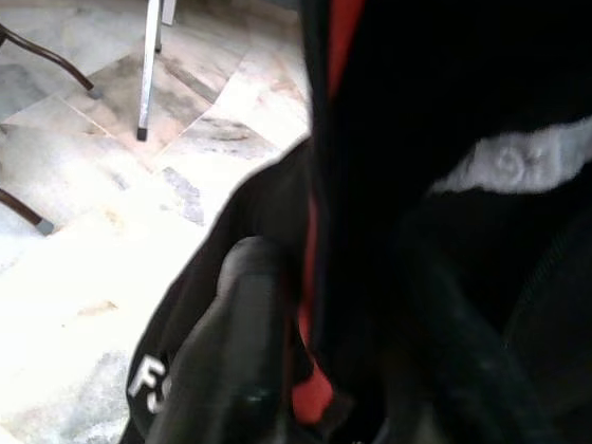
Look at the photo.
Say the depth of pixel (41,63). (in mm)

1119

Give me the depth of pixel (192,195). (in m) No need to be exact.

1.03

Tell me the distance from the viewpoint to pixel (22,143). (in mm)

949

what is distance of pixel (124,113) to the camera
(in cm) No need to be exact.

112

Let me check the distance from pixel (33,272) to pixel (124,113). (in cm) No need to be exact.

50

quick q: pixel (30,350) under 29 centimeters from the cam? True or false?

false

